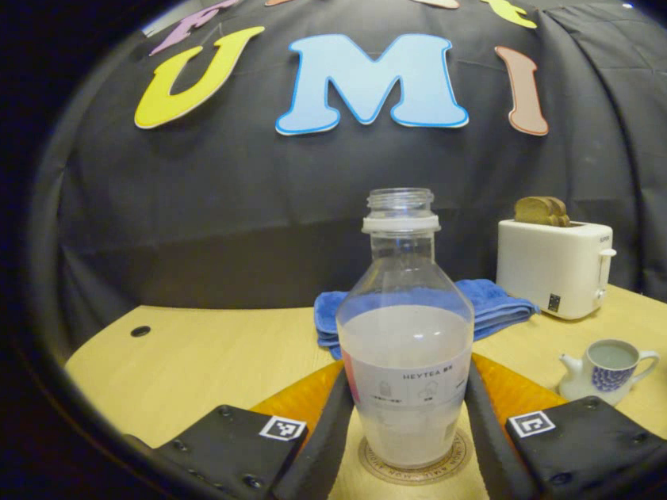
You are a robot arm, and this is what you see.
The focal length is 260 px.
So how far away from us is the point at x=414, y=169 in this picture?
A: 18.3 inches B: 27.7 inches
A

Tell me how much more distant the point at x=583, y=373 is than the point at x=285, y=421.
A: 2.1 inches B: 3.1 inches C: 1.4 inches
C

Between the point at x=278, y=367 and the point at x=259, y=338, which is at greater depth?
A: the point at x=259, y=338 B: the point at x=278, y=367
A

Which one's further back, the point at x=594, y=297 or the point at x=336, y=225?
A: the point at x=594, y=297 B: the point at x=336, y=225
B

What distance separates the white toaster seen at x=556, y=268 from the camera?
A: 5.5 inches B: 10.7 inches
B

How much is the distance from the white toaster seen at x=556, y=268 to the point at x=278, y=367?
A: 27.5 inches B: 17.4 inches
B

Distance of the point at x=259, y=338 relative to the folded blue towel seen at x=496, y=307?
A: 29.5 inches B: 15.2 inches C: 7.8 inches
B

